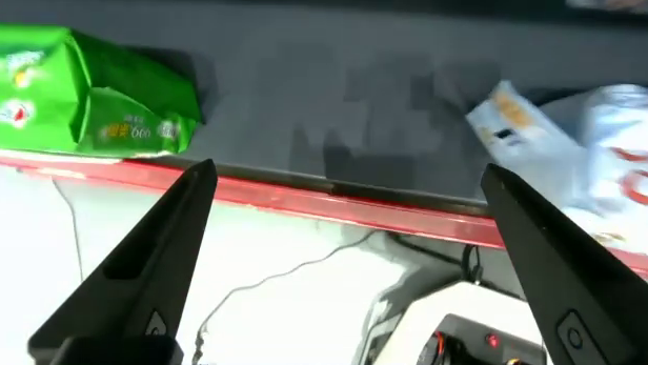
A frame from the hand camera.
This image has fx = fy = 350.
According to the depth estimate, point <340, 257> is 42.8 inches from the camera.
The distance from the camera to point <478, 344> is 30.0 inches.
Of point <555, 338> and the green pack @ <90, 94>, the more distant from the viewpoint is the green pack @ <90, 94>.
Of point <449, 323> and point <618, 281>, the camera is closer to point <618, 281>.
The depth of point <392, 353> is 32.4 inches.
